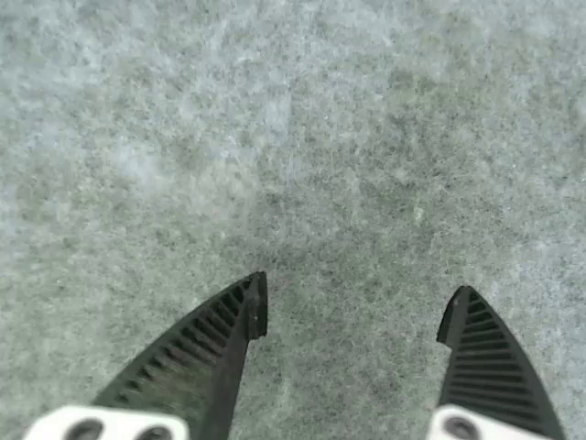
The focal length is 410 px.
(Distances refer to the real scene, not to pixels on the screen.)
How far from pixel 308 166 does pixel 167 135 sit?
57 mm

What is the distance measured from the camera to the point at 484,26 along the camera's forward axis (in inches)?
7.15

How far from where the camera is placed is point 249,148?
0.166 m

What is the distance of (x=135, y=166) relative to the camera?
0.161 metres

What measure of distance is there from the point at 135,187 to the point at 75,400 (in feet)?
0.279

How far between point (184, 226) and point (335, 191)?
6.2 centimetres

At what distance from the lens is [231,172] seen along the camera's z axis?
0.165 metres

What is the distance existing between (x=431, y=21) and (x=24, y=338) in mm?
208

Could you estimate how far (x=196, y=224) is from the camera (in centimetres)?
16.4

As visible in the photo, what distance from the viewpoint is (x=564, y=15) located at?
187mm

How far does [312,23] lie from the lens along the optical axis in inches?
6.68

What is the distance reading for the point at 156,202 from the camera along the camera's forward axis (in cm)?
16.2

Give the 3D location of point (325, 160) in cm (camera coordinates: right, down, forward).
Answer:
(1.0, -2.5, 17.0)

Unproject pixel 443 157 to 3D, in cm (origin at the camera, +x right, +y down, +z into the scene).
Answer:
(6.1, -2.7, 17.7)

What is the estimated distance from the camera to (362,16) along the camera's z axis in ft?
0.569

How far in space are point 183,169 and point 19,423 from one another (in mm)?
115

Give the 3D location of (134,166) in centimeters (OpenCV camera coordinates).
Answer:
(-6.5, -2.1, 16.1)

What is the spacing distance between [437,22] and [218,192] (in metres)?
0.118
